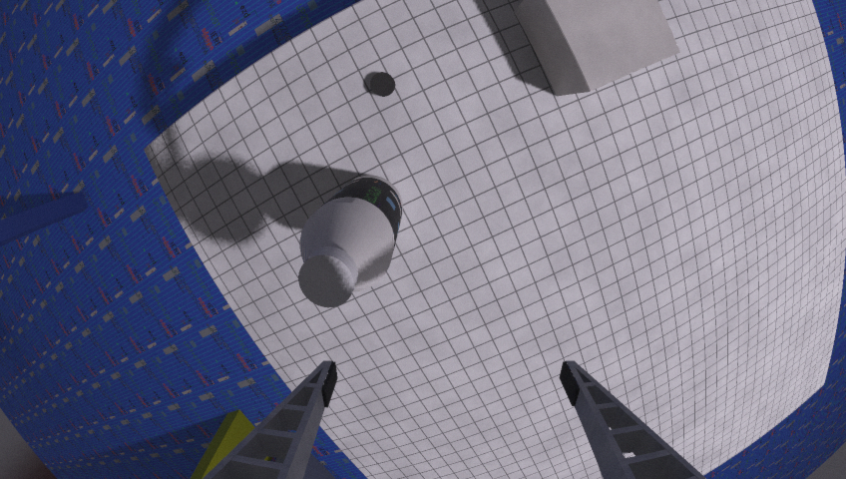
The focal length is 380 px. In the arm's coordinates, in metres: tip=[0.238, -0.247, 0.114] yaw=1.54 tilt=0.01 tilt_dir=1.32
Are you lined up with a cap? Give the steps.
Cap: pixel (382, 84)
Going straight down, the gripper lands at: (437, 231)
Gap right in the picture: about -0.048 m
Gap up in the picture: about 0.136 m
Picture right, in the arm's axes = (cos(yaw), sin(yaw)) = (cos(1.54), sin(1.54)) = (0.031, 1.000)
Picture up, in the arm's axes = (-sin(yaw), cos(yaw)) = (-1.000, 0.031)
Move = gap right * picture right + gap up * picture up = -0.048 * (0.031, 1.000) + 0.136 * (-1.000, 0.031) = (-0.137, -0.044) m
New position = tip + move = (0.238, -0.247) + (-0.137, -0.044) = (0.101, -0.291) m
Distance to move = sqrt((-0.137)^2 + (-0.044)^2) = 0.144 m
Lined up (within 0.02 m)? 0.144 >= 0.02, so no
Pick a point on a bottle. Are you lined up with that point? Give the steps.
Bottle: pixel (349, 240)
Going straight down, the gripper lands at: (437, 231)
Gap right in the picture: about -0.054 m
Gap up in the picture: about 0.038 m (measured in the arm's xy plane; from this camera angle, the point appears below the landing spot)
Picture right, in the arm's axes = (cos(yaw), sin(yaw)) = (cos(1.54), sin(1.54)) = (0.031, 1.000)
Picture up, in the arm's axes = (-sin(yaw), cos(yaw)) = (-1.000, 0.031)
Move = gap right * picture right + gap up * picture up = -0.054 * (0.031, 1.000) + 0.038 * (-1.000, 0.031) = (-0.040, -0.053) m
New position = tip + move = (0.238, -0.247) + (-0.040, -0.053) = (0.198, -0.300) m
Distance to move = sqrt((-0.040)^2 + (-0.053)^2) = 0.066 m
Lined up (within 0.02 m)? 0.066 >= 0.02, so no
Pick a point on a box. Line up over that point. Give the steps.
Box: pixel (595, 39)
Going straight down, the gripper lands at: (437, 231)
Gap right in the picture: about 0.113 m
Gap up in the picture: about 0.172 m
Picture right, in the arm's axes = (cos(yaw), sin(yaw)) = (cos(1.54), sin(1.54)) = (0.031, 1.000)
Picture up, in the arm's axes = (-sin(yaw), cos(yaw)) = (-1.000, 0.031)
Move = gap right * picture right + gap up * picture up = 0.113 * (0.031, 1.000) + 0.172 * (-1.000, 0.031) = (-0.168, 0.118) m
New position = tip + move = (0.238, -0.247) + (-0.168, 0.118) = (0.070, -0.129) m
Distance to move = sqrt((-0.168)^2 + 0.118^2) = 0.205 m
Lined up to begin with (within 0.02 m)? 0.205 >= 0.02, so no
